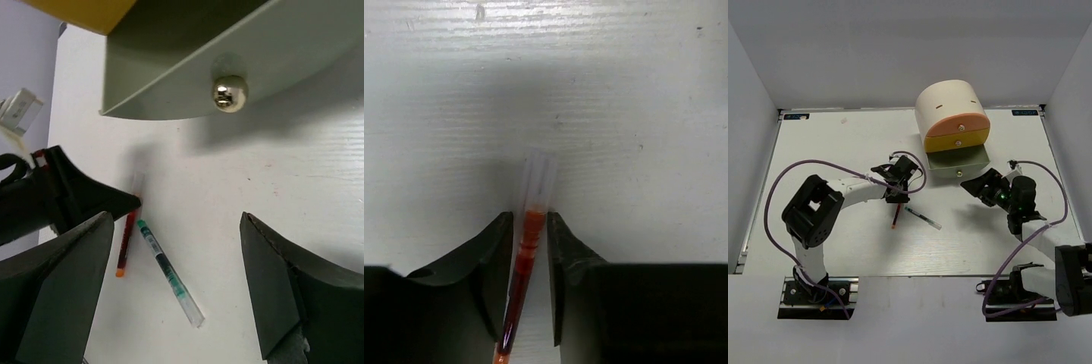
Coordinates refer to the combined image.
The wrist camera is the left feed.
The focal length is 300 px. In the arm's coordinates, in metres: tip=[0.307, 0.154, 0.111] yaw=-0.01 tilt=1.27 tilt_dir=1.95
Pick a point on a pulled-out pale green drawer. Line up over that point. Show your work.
Pulled-out pale green drawer: at (196, 68)
Spot straight below the gripper: (287, 227)
Error right in the image ≈ 0.004 m
Error up in the image ≈ 0.086 m
Image right, in the arm's axes = (cos(yaw), sin(yaw)) = (cos(-0.01), sin(-0.01)) = (1.000, -0.010)
Image up, in the arm's axes = (-sin(yaw), cos(yaw)) = (0.010, 1.000)
Move = error right × image right + error up × image up = 0.004 × (1.000, -0.010) + 0.086 × (0.010, 1.000) = (0.005, 0.086) m
Goal = tip + move = (0.307, 0.154) + (0.005, 0.086) = (0.312, 0.240) m
Distance to move = √(0.005² + 0.086²) = 0.086 m
Lined up before moving (within 0.02 m)? 0.086 ≥ 0.02, so no
